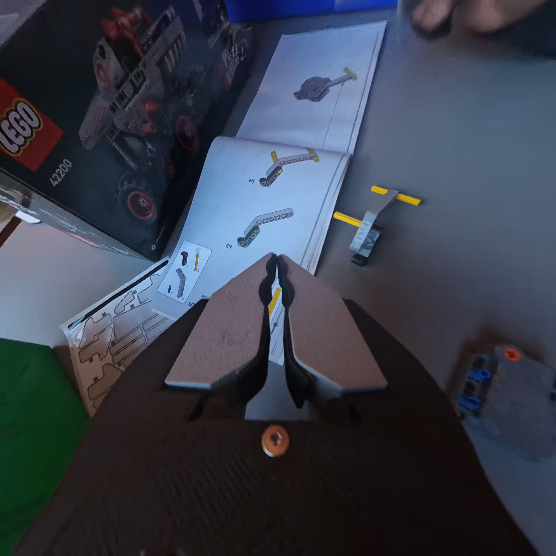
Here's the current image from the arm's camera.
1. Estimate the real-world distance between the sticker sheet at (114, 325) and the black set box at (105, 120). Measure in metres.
0.160 metres
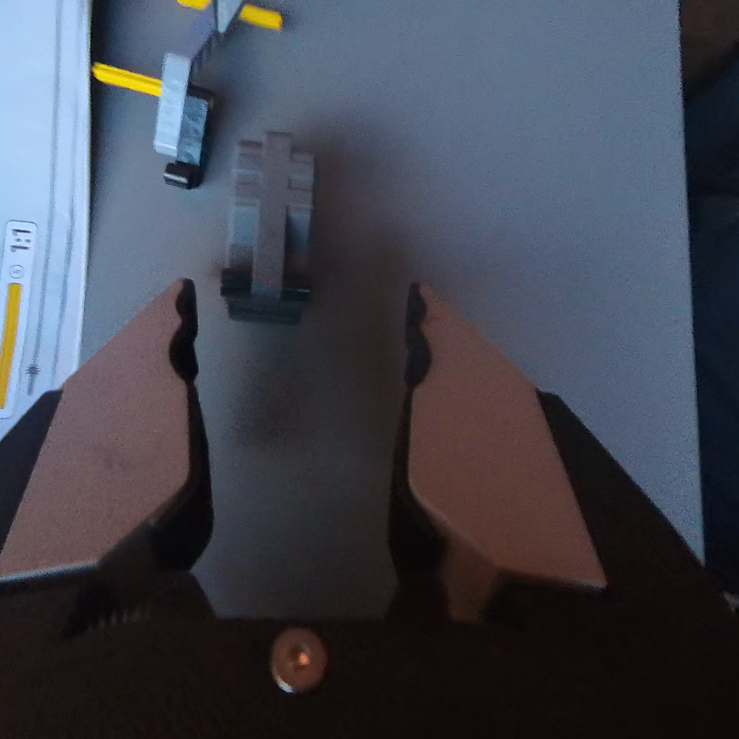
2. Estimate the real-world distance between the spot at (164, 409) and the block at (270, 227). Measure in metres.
0.059 metres
